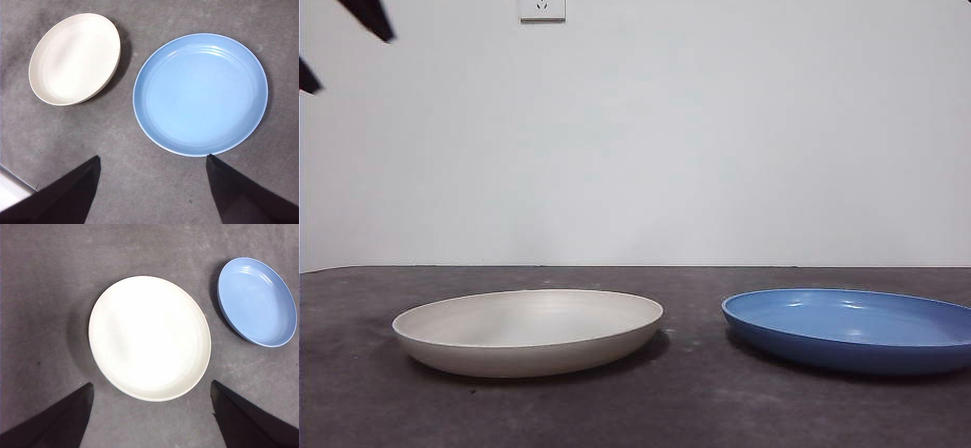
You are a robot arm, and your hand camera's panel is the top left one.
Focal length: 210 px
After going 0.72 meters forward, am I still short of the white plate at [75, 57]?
no
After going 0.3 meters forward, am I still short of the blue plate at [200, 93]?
no
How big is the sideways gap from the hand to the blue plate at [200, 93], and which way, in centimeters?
right: 7.6
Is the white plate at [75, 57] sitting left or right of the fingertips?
left
